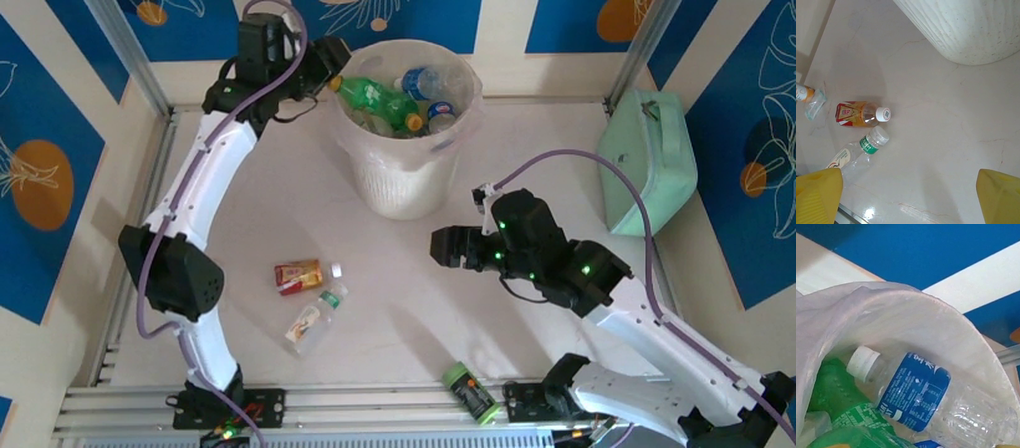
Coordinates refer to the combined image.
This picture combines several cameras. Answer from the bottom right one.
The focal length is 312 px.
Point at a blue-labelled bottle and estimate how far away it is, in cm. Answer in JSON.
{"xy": [915, 391], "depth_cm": 26.5}
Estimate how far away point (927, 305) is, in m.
0.246
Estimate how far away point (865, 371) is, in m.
0.284
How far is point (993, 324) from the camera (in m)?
0.670
